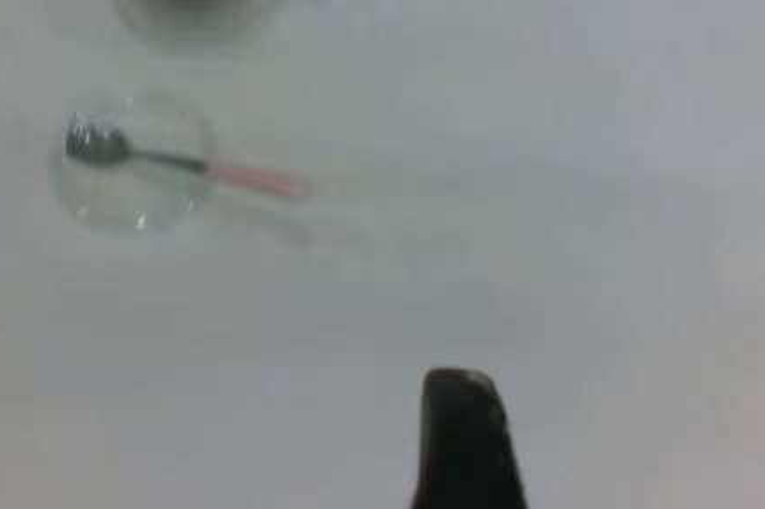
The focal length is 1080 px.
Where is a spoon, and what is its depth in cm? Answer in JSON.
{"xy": [98, 144], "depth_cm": 56.8}
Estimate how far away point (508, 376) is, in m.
0.505
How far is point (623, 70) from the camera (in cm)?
60.1
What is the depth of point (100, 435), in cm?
48.7
